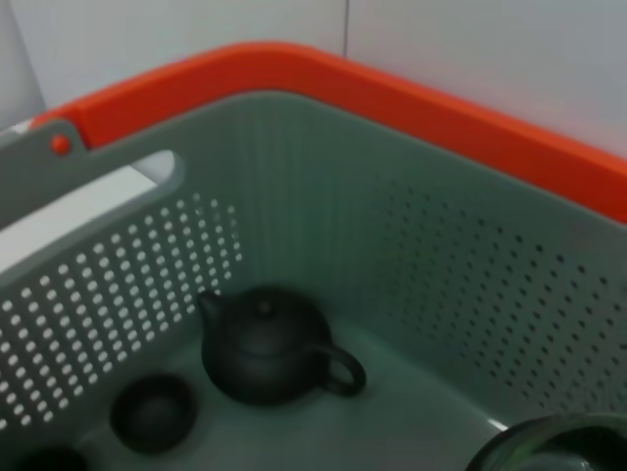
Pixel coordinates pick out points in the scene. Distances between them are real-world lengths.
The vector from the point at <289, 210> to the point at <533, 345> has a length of 162 mm.
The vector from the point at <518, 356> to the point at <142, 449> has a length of 224 mm.
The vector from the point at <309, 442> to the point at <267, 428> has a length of 27 mm.
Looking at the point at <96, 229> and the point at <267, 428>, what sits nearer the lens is the point at <96, 229>.
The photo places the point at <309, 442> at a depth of 361 mm.
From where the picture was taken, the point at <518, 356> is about 327 mm away.
